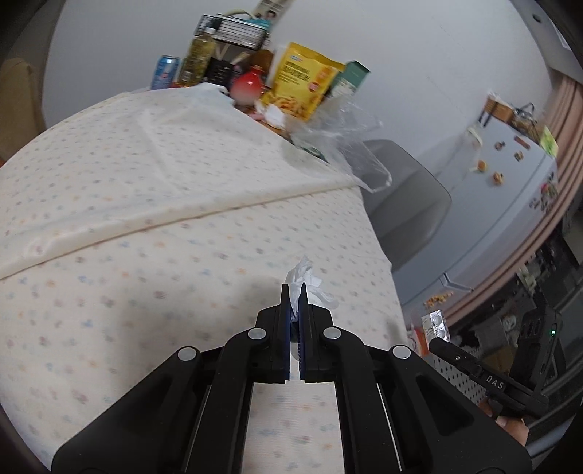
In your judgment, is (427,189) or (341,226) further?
(427,189)

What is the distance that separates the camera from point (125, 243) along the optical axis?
17.4cm

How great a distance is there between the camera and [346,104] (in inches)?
15.16

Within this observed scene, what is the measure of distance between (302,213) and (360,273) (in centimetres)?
12.9

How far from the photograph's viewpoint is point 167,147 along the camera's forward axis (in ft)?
0.994

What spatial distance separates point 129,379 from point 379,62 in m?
1.162

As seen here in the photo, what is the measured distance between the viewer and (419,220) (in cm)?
63.7

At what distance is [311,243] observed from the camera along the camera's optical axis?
0.314 metres

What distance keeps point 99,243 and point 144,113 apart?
1.016 ft

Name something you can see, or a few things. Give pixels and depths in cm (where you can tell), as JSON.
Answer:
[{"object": "clear plastic bag", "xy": [339, 138]}, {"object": "floral-clothed table", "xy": [145, 255], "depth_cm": 17.9}, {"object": "yellow snack bag", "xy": [302, 87], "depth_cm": 62.2}, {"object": "white fridge", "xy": [503, 204]}, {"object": "blister pack", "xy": [437, 322], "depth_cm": 19.7}, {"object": "crumpled white tissue", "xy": [309, 280]}]

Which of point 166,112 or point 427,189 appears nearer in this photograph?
point 166,112

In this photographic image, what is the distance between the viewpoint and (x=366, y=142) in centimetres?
79.1

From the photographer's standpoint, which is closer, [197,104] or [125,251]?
[125,251]

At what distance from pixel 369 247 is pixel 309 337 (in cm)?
34.0

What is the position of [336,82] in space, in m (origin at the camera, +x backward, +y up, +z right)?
(-0.742, 0.606, 0.182)

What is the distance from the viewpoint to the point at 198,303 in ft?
0.584

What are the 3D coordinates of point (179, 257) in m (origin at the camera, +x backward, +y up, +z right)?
(-0.198, -0.023, -0.108)

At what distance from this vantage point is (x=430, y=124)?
35.21 inches
